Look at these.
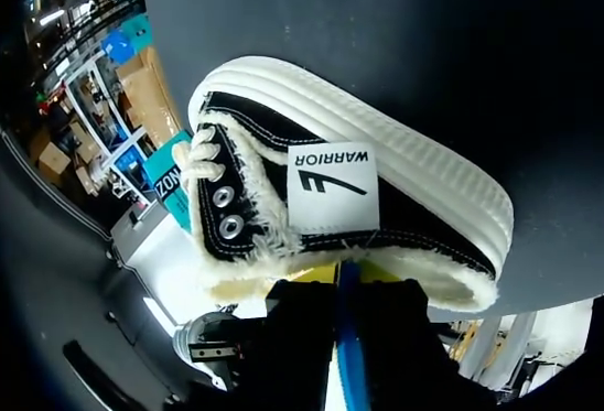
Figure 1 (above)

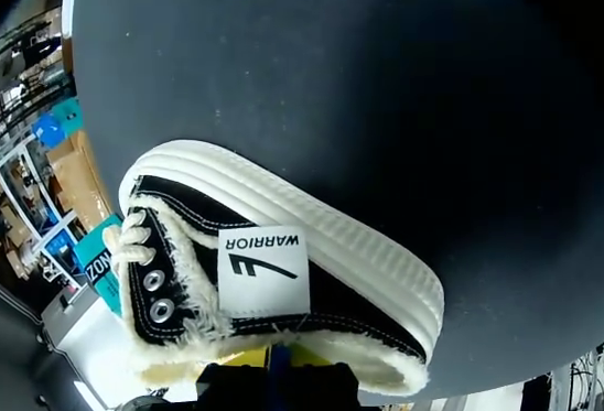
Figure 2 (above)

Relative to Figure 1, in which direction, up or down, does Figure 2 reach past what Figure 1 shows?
Up
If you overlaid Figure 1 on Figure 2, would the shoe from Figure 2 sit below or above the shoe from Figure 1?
Below
